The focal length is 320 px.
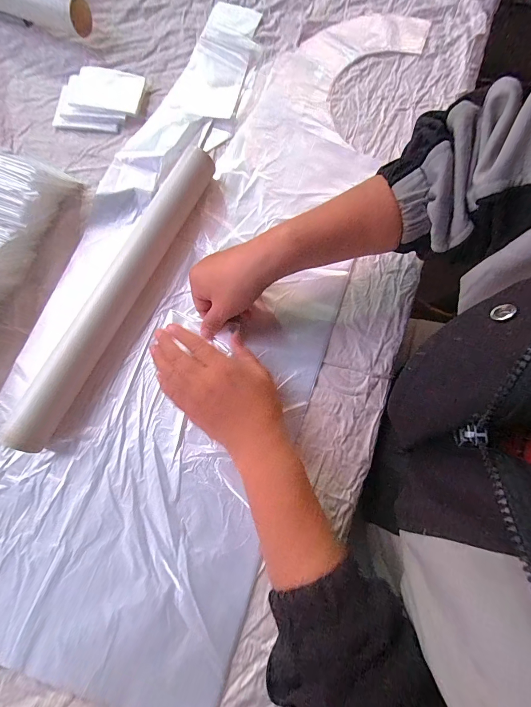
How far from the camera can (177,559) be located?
29.7cm

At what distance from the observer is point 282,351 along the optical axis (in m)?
0.349

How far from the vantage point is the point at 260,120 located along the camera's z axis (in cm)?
41.2

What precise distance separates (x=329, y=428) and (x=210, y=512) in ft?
0.472

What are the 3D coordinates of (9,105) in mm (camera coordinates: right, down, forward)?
(-339, -328, 423)

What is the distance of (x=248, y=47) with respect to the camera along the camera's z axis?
428 millimetres

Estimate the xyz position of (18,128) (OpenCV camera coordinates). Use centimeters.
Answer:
(-32.0, -29.2, 41.4)

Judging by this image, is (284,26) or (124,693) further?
(284,26)

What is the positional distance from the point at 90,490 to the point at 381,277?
0.383 metres

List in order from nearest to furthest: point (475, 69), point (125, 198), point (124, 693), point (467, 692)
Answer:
point (467, 692)
point (124, 693)
point (125, 198)
point (475, 69)

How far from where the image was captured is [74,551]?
0.977 ft

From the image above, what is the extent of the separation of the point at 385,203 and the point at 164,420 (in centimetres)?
28.9

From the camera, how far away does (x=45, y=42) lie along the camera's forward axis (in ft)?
1.453

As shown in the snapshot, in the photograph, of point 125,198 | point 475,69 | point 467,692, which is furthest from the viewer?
point 475,69

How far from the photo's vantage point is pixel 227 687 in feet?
0.909

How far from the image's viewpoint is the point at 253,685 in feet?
0.918

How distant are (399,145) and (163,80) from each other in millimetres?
325

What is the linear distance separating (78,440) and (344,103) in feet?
1.698

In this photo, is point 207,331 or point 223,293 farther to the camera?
point 207,331

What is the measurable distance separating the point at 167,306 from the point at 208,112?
0.265 metres

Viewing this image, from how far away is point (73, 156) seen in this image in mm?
403

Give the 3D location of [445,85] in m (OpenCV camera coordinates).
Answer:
(0.239, -0.356, 0.426)

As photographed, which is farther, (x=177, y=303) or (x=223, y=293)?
(x=177, y=303)
